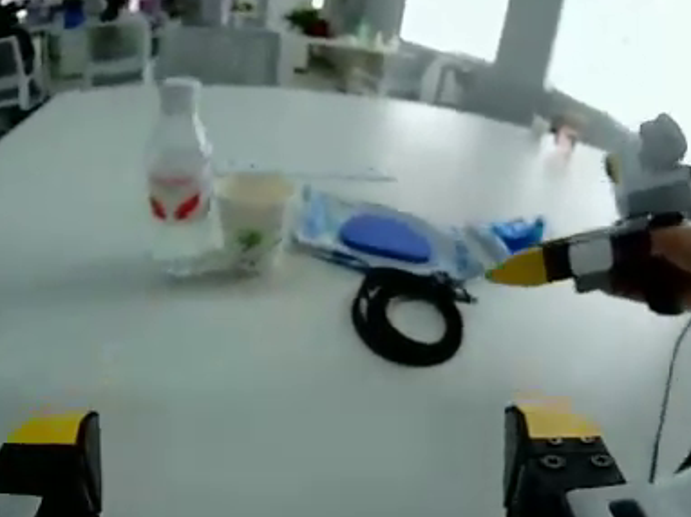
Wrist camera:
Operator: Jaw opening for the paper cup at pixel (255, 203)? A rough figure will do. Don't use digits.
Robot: Six centimetres
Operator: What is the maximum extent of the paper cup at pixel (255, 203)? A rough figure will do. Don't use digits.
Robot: Nine centimetres
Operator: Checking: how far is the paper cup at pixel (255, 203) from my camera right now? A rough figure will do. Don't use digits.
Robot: Thirty-two centimetres
